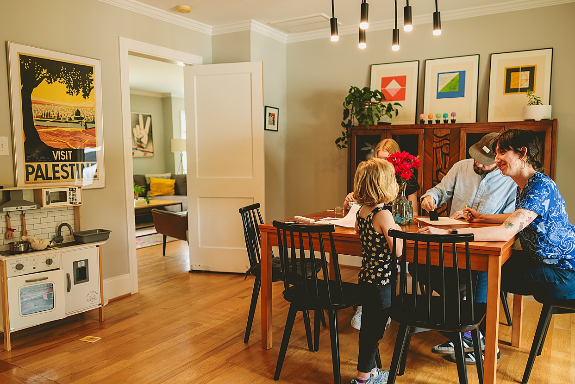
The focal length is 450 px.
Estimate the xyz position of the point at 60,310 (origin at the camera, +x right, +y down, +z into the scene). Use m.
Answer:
(-1.58, 0.83, 3.15)

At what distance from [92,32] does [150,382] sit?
112 inches

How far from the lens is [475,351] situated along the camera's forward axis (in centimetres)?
216

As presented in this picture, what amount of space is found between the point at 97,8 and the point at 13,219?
6.12 ft

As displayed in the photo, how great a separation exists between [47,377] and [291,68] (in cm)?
395

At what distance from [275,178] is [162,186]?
14.5 feet

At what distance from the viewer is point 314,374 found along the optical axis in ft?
8.19

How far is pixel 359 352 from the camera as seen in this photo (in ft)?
7.17

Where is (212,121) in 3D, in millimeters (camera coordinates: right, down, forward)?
(-773, -728, 4683)

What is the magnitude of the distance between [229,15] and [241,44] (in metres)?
0.34

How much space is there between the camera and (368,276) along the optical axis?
7.12ft

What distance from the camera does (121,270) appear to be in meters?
4.05

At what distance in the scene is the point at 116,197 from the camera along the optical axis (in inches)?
158

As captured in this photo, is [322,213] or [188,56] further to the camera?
[188,56]

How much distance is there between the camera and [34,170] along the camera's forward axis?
339 centimetres

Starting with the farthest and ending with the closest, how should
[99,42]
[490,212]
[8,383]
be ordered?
[99,42], [490,212], [8,383]

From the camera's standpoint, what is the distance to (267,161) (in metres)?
5.05

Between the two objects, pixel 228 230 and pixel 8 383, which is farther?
pixel 228 230

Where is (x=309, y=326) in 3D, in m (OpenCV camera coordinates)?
(0.14, 0.85, 2.80)

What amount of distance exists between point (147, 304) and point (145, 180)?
18.6 ft

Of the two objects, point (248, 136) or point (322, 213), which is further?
point (248, 136)

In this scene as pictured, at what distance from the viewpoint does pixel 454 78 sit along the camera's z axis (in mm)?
4325

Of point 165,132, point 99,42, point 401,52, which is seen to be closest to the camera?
point 99,42
